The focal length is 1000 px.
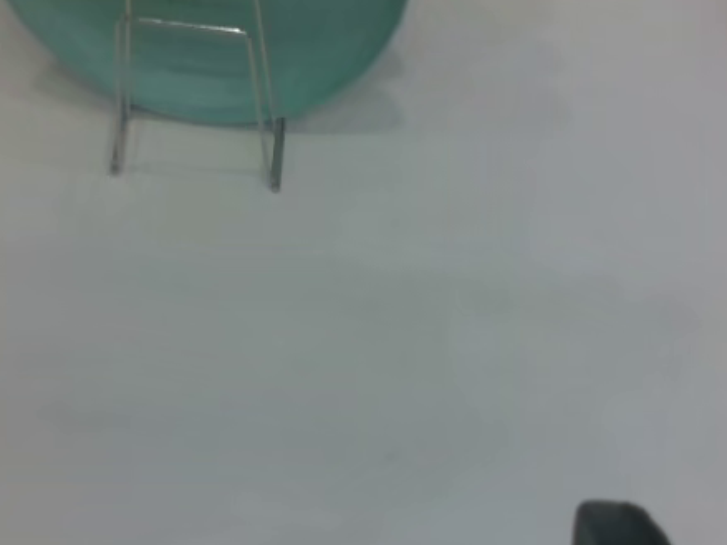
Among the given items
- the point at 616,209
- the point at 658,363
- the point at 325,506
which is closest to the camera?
the point at 325,506

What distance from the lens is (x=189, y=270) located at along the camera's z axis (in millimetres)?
503

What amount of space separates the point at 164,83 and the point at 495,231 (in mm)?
192

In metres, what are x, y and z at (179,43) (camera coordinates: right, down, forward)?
(-0.095, -0.118, 0.526)

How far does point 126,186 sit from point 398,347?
0.551ft

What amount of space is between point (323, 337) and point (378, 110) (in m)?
0.154

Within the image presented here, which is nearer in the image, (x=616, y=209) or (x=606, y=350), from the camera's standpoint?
(x=606, y=350)

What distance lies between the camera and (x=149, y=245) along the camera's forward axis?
50.9cm

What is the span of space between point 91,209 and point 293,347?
0.131 meters

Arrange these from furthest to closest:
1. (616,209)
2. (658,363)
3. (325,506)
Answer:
(616,209) → (658,363) → (325,506)

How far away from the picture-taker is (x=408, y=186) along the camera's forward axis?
549mm

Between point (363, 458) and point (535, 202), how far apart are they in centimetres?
18.0

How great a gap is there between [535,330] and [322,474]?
0.133 m

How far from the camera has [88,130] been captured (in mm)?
548

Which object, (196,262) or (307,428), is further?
(196,262)

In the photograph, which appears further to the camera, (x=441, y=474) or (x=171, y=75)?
(x=171, y=75)

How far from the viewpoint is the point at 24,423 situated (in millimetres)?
447

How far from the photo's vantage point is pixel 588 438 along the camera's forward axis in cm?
47.4

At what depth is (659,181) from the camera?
0.569 m

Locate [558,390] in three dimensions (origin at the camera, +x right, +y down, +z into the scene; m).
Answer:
(0.094, 0.057, 0.487)

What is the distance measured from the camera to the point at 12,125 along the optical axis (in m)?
0.544

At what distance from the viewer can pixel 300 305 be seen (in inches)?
19.63

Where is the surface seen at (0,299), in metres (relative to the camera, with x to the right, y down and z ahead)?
(-0.175, 0.013, 0.482)
